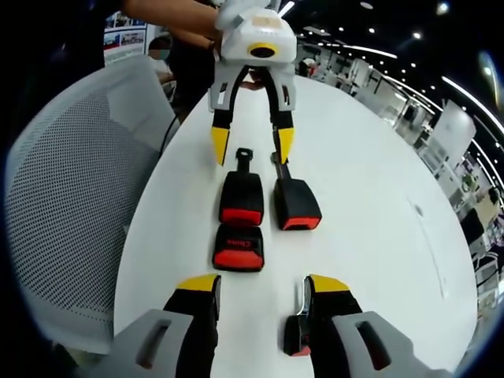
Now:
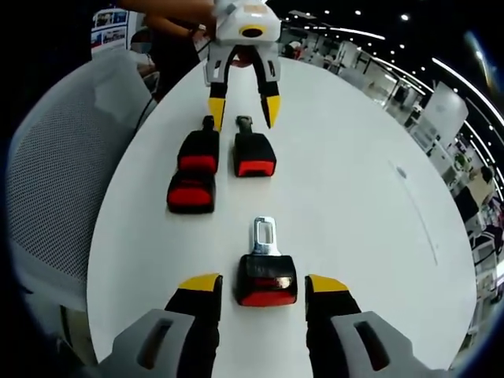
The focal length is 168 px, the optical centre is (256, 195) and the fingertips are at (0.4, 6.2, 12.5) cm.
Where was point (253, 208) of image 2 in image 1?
[298, 265]
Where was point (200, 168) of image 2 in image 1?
[245, 223]
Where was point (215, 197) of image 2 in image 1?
[263, 257]
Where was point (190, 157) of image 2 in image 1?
[234, 209]
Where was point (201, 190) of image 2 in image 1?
[251, 253]
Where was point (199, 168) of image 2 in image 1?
[244, 222]
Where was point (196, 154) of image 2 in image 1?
[240, 207]
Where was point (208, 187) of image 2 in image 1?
[257, 249]
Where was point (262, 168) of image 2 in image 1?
[307, 222]
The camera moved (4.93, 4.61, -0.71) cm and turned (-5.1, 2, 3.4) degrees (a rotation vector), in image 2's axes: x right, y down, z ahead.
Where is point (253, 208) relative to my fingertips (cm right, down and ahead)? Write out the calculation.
In image 1: (298, 265)
Lens distortion: too large to triangulate
Depth ≈ 19.3 cm
Right of the camera = (x − centre x) × depth ÷ focal length = (253 − 256) × 19.3 ÷ 168 = -0.3 cm
Down from the camera = (y − centre y) × depth ÷ focal length = (208 − 195) × 19.3 ÷ 168 = 1.5 cm
From the fingertips = (right, down, depth) − fingertips = (-0.3, 1.5, 19.3) − (0.4, 6.2, 12.5) = (-0.7, -4.7, 6.8) cm
Between the fingers? no
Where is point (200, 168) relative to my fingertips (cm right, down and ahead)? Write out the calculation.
In image 1: (245, 223)
Lens distortion: small
Corrected for the turn = (245, 223) rotated by (5.1, -2, -3.4) degrees = (240, 209)
Shift in y = 209 − 168 = 41 px
Pixels from centre = 209 − 195 = 14 px
Depth = (focal length × move down − pixels from centre × move ahead) ÷ shift = (168 × 4.61 − 14 × (-0.71)) ÷ 41 = (774.48 − (-9.94)) ÷ 41 = 784.42 ÷ 41 = 19.1 cm
Right of the camera ≈ -6.7 cm
Down from the camera ≈ -3.2 cm
From the fingertips = (right, down, depth) − fingertips = (-6.7, -3.2, 19.1) − (0.4, 6.2, 12.5) = (-7.1, -9.4, 6.6) cm
Between the fingers? no
